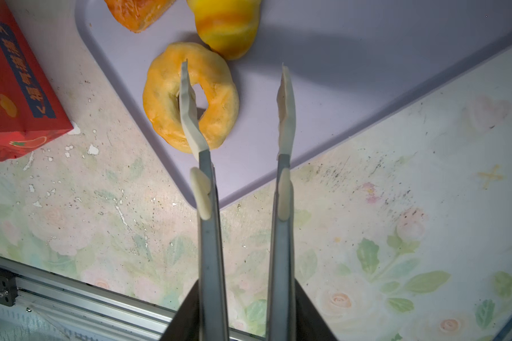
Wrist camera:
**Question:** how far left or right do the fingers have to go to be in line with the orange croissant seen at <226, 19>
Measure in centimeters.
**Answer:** left 1.2 centimeters

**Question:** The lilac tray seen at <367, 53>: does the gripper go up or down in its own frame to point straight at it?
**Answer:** up

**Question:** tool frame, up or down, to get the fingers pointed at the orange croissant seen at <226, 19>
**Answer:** up

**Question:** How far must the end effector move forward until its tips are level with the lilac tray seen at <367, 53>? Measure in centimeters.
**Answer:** roughly 16.3 centimeters

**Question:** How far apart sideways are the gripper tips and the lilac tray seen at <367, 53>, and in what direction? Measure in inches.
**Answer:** right 5.0 inches

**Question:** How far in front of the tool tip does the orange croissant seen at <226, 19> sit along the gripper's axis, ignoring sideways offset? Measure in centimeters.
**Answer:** roughly 14.7 centimeters

